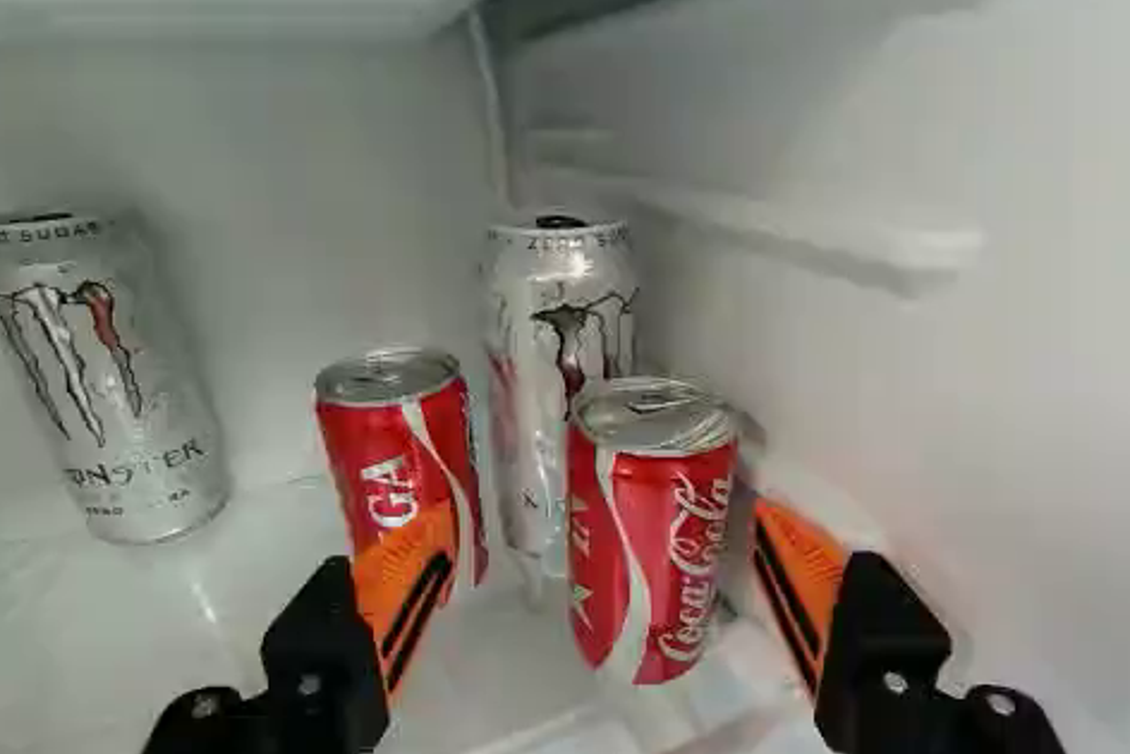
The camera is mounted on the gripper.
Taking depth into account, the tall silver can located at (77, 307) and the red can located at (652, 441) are 24.1cm apart.
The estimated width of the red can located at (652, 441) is 5.2cm.
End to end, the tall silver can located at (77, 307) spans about 15.3cm.
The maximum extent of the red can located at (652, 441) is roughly 11.1cm.
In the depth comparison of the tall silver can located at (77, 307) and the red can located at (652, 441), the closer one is the red can.
